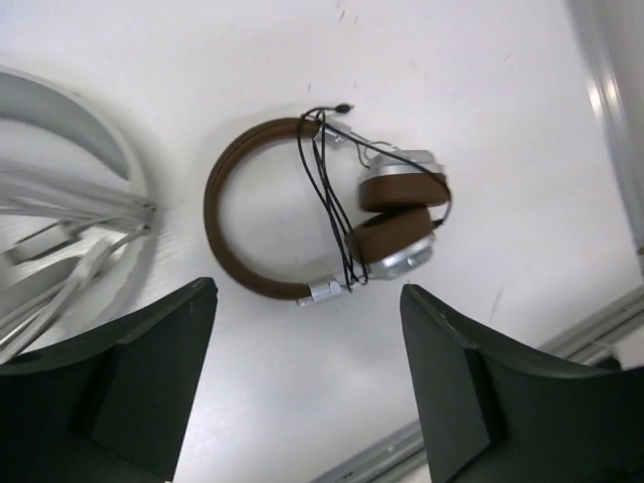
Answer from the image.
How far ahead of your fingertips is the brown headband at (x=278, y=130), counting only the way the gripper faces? 0.199 m
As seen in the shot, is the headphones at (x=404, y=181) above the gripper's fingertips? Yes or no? yes
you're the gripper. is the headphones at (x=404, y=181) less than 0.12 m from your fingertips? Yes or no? no
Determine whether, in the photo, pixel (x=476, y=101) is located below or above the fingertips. above
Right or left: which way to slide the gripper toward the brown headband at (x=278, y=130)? left
